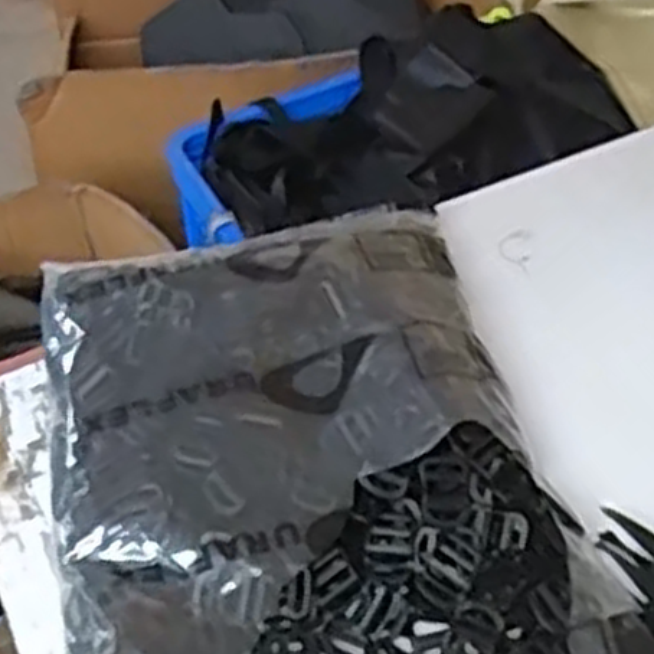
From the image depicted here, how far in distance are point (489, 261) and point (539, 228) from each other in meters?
0.06

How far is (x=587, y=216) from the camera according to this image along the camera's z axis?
79.6cm

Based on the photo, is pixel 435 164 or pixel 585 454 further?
pixel 435 164

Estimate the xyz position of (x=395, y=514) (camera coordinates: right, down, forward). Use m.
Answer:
(0.035, 0.096, 0.581)

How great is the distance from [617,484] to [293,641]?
21.0 cm

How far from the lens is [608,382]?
0.69 metres

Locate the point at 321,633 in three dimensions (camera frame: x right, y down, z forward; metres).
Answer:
(-0.003, 0.149, 0.554)

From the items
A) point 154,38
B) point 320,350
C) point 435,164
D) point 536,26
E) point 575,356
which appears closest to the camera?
point 320,350

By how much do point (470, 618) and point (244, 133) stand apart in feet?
2.23

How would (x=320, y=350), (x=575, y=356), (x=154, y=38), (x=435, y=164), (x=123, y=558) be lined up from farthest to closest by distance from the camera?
(x=154, y=38) > (x=435, y=164) > (x=575, y=356) > (x=320, y=350) > (x=123, y=558)

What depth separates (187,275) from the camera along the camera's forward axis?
0.66 m

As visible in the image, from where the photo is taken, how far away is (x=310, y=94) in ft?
3.83

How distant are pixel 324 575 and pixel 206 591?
60 millimetres

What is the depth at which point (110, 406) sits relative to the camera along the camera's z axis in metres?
0.61

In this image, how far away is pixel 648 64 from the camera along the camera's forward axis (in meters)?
1.14

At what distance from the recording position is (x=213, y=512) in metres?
0.58

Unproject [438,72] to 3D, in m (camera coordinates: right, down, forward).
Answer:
(0.118, -0.268, 1.131)

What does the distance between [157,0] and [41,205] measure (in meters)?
0.47

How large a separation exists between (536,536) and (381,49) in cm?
72.6

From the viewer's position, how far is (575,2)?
1.21 meters

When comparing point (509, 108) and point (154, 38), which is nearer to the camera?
point (509, 108)

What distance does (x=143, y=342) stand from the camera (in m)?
0.64

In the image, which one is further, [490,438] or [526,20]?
[526,20]
